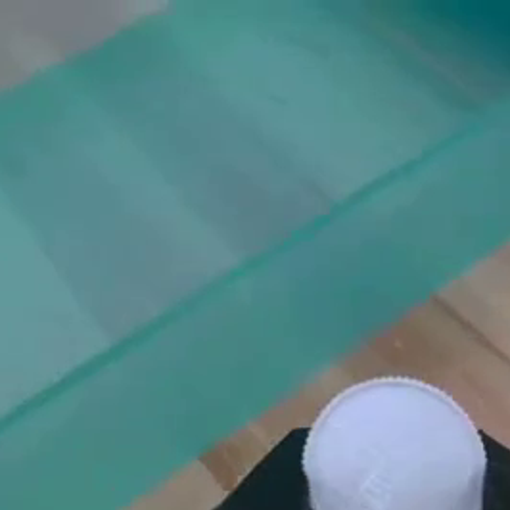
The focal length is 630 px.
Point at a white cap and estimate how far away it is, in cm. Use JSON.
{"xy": [395, 453], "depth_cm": 8.4}
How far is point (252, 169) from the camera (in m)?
0.217
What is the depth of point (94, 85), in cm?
24.3
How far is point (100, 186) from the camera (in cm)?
21.7
